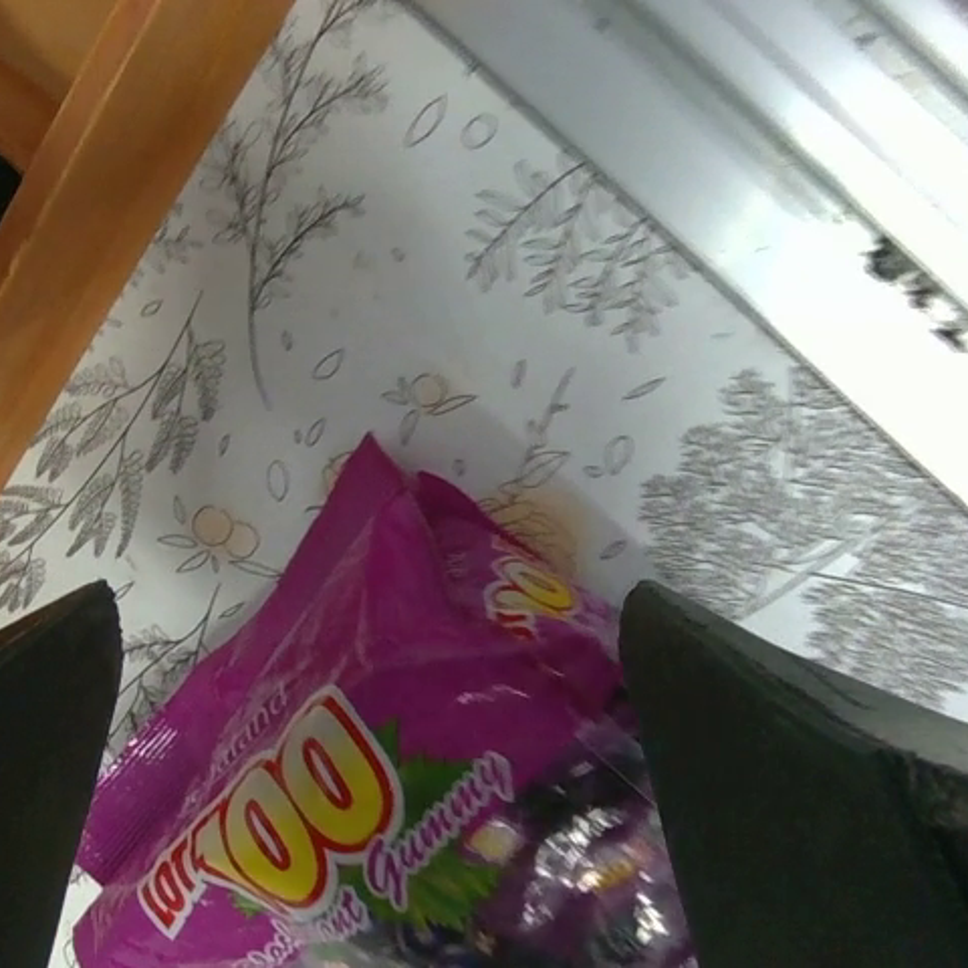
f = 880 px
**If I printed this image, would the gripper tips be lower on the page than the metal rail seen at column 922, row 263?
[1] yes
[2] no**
1

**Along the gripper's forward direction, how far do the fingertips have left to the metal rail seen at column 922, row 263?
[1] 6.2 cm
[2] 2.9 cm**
1

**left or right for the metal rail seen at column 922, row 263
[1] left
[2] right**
2

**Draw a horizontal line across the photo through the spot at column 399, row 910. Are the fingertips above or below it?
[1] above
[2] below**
1

